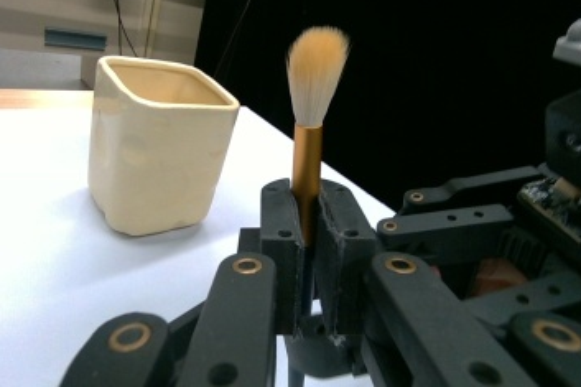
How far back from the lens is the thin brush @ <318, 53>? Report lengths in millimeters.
Close to 84 mm.
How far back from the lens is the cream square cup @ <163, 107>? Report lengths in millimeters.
Close to 208 mm.
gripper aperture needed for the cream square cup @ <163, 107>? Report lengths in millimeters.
Looks like 94 mm.
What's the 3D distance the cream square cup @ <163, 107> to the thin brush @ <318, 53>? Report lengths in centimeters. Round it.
Just about 14 cm.
